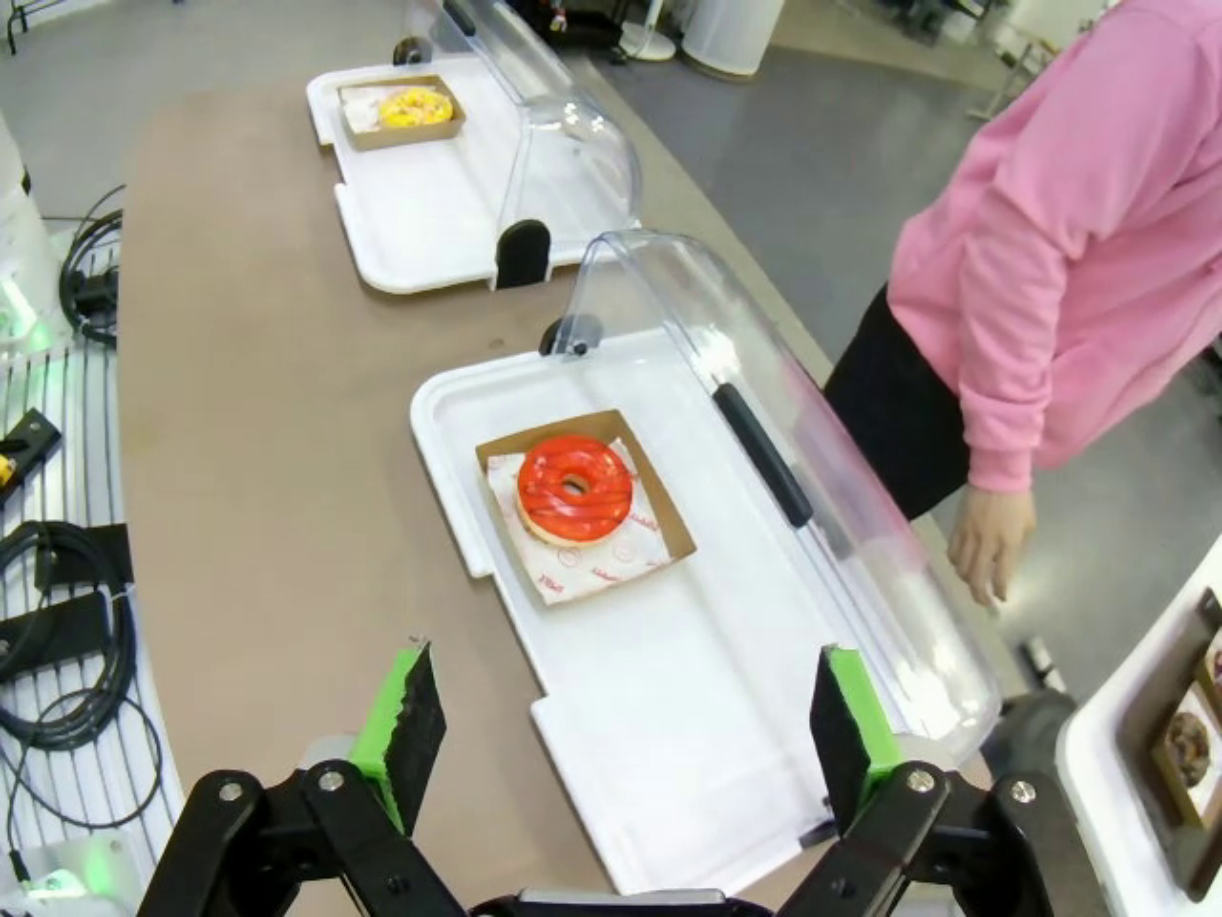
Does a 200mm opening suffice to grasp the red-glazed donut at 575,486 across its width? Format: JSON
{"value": true}
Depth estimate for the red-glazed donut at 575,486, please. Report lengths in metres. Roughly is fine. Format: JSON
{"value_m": 0.53}
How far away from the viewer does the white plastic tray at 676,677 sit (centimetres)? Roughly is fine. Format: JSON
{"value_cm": 49}
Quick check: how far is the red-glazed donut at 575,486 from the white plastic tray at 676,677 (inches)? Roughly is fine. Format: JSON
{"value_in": 6}
